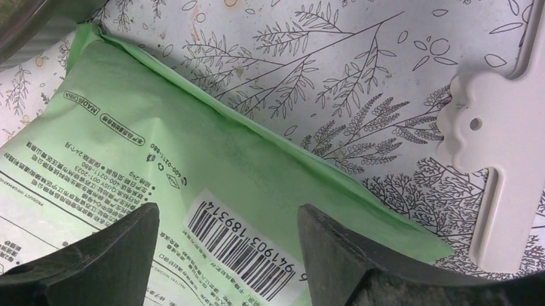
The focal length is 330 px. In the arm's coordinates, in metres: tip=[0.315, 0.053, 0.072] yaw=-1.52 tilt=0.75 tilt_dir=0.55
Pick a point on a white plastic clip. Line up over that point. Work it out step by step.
White plastic clip: at (491, 125)
Going straight down, the gripper lands at: (248, 194)
Error right in the picture ≈ 0.105 m
Error up in the picture ≈ 0.039 m
Picture right, in the arm's axes = (cos(yaw), sin(yaw)) = (cos(-1.52), sin(-1.52)) = (0.051, -0.999)
Picture up, in the arm's axes = (-sin(yaw), cos(yaw)) = (0.999, 0.051)
Move = error right × picture right + error up × picture up = 0.105 × (0.051, -0.999) + 0.039 × (0.999, 0.051) = (0.044, -0.103) m
Goal = tip + move = (0.315, 0.053) + (0.044, -0.103) = (0.359, -0.050) m
Length of the move = √(0.044² + (-0.103)²) = 0.112 m
Lined up before moving (within 0.02 m)? 0.112 ≥ 0.02, so no
